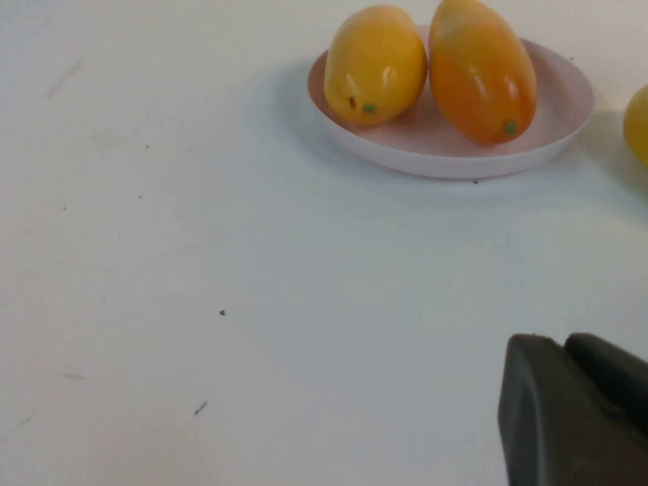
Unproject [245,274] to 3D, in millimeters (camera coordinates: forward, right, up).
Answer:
(305, -37, -12)

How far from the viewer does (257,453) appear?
233mm

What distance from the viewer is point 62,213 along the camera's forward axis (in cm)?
34.2

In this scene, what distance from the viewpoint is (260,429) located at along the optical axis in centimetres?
24.1

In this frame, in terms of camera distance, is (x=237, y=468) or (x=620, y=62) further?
(x=620, y=62)

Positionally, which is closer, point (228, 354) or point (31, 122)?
point (228, 354)

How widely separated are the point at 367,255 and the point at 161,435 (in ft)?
0.44

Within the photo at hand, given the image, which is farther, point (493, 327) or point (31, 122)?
point (31, 122)

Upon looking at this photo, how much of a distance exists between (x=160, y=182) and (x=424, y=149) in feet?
0.53

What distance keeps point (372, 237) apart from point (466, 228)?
51mm

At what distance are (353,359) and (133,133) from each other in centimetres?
23.1

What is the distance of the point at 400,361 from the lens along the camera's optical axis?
26.4 cm

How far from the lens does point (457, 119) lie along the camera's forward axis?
0.36m

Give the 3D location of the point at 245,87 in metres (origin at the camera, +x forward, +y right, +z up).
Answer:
(0.447, -0.054, 0.119)

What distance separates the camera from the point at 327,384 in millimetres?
255

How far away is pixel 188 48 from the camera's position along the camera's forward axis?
49.5cm

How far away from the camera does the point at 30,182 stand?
0.36 m

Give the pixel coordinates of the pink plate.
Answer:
(456, 151)
